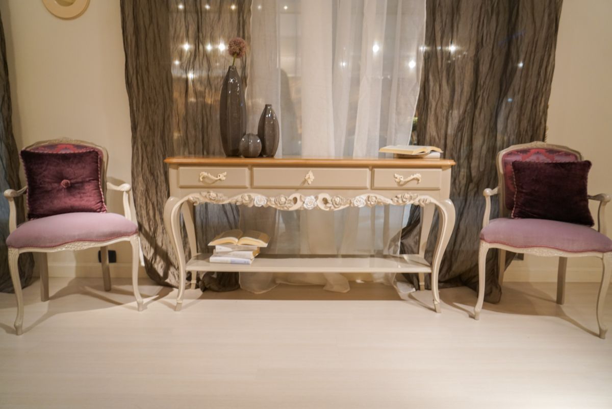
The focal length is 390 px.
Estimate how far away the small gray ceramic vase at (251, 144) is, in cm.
214.3
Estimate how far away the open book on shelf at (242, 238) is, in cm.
225.6
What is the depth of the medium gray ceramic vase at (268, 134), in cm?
220.9
